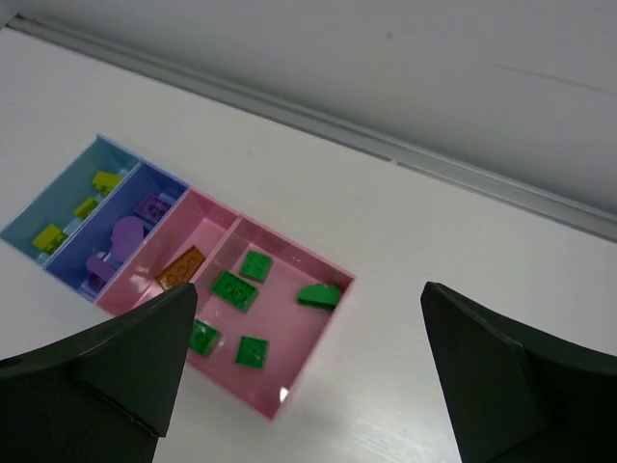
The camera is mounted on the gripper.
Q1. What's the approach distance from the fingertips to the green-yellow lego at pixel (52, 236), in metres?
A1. 0.223

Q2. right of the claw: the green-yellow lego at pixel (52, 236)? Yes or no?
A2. no

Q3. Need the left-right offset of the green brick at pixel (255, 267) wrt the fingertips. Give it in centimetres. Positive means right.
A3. -6.8

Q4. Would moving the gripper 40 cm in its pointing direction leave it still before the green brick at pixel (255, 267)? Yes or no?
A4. no

